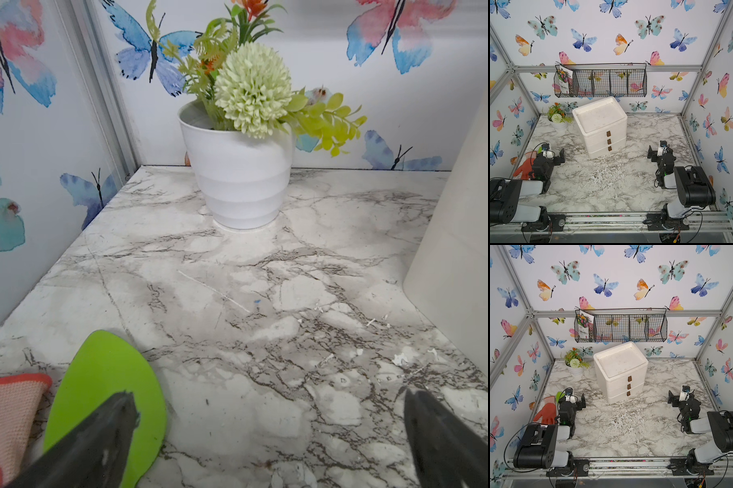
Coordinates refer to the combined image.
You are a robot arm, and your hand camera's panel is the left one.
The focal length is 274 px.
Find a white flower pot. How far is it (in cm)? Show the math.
Pixel: (239, 181)
Edge pixels: (188, 155), (285, 190)
Size in pixels = √((285 − 188)² + (190 − 155)²) = 103 px
True size ≈ 11.0 cm
Distance = focal length × true size ÷ size in pixels = 274 × 11.0 ÷ 103 = 29.3 cm
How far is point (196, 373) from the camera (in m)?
0.21
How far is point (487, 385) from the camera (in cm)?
19.6
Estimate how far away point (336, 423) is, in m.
0.18
